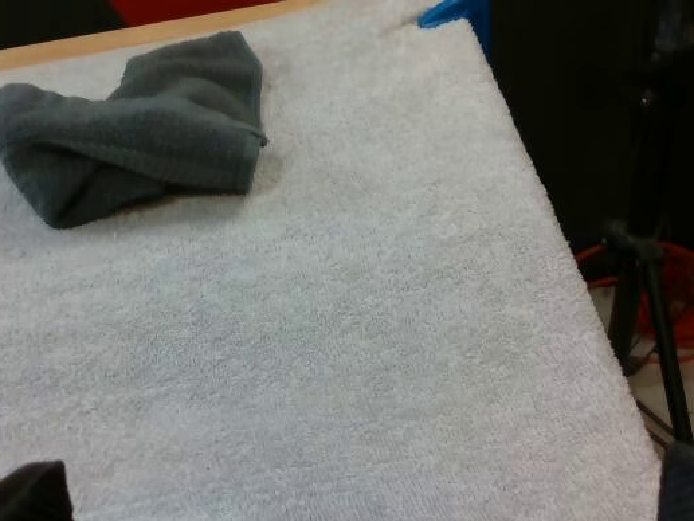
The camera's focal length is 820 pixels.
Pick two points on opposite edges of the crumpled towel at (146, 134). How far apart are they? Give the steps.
Real span ≈ 17.7 cm
Edges: (4, 169), (261, 106)
Apparent span = √((261 - 4)² + (169 - 106)²) = 265 px
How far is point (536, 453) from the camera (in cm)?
36.6
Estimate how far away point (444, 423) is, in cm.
38.2
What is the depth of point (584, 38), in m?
0.994
